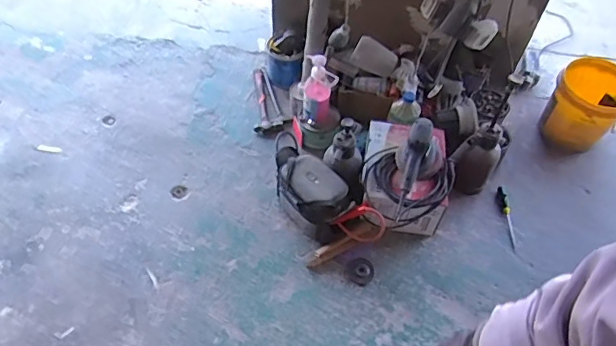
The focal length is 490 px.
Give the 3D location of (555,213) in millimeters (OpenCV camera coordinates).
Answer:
(839, 138, 1653)

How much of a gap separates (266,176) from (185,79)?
2.011 feet

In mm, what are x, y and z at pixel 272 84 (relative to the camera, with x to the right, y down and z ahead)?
(-145, -359, 1975)

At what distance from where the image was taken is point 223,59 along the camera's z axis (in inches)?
81.43

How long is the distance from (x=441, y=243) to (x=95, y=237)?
3.669 ft

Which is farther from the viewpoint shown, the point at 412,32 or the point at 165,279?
the point at 412,32

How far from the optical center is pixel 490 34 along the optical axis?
1.35 metres

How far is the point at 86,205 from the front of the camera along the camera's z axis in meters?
1.64

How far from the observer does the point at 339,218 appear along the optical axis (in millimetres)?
1445

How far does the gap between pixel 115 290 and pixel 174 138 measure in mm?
613

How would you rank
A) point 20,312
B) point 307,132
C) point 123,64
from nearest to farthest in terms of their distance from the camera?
point 20,312 < point 307,132 < point 123,64

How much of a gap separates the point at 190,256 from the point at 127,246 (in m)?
0.21

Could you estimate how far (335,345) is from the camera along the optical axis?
4.534 ft

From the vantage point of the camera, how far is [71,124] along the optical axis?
1.85 metres

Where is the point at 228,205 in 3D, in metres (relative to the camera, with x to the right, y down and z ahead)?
(-0.269, 0.111, 1.654)

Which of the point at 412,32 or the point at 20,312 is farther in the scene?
the point at 412,32

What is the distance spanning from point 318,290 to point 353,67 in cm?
79.3

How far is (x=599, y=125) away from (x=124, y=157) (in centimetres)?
165.8

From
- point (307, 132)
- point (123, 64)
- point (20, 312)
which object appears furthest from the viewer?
point (123, 64)

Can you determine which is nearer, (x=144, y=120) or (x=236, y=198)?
(x=236, y=198)

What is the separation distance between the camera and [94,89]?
1991 mm

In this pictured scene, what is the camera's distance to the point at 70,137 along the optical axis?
1.82 m

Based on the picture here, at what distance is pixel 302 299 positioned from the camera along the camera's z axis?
145.3 centimetres
